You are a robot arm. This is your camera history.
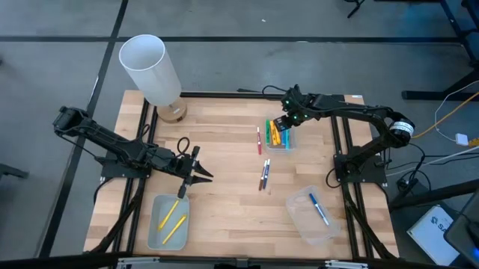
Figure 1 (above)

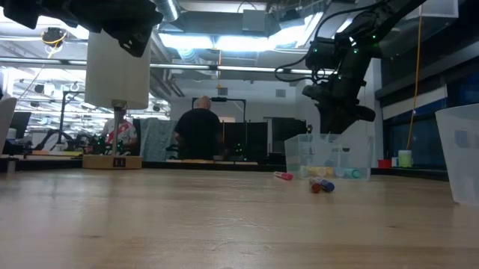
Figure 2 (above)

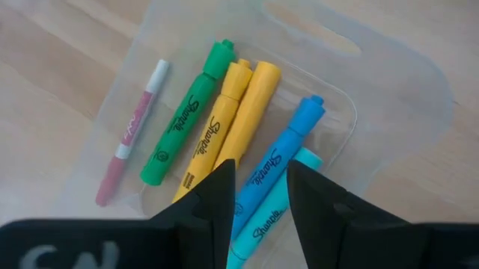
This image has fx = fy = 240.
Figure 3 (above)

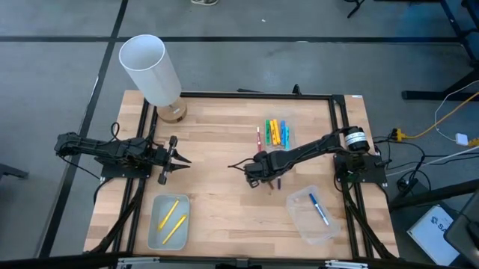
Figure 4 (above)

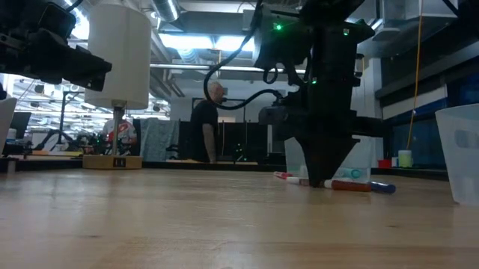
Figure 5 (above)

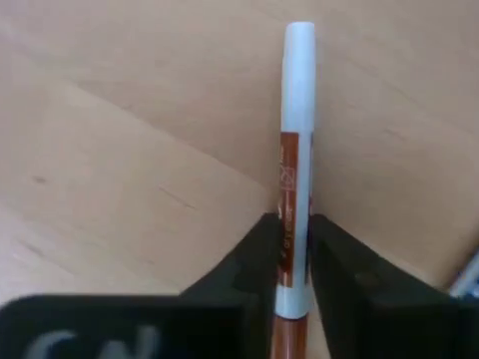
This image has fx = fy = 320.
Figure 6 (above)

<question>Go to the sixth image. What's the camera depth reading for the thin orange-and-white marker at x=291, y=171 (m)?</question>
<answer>0.091 m</answer>
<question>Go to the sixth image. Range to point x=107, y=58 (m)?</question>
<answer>0.097 m</answer>
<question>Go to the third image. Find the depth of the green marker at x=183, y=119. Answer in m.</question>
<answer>0.185 m</answer>
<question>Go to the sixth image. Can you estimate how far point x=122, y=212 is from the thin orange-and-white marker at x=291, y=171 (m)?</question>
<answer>0.055 m</answer>
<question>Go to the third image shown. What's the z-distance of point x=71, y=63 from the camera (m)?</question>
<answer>0.227 m</answer>
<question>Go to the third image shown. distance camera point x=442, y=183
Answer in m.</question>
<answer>0.171 m</answer>
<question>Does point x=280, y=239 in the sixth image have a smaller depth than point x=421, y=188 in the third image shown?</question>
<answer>yes</answer>
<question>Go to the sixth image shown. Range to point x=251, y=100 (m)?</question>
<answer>0.096 m</answer>
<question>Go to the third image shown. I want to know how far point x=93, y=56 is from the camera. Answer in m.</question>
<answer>0.223 m</answer>
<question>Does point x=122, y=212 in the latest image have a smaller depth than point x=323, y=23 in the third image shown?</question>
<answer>yes</answer>
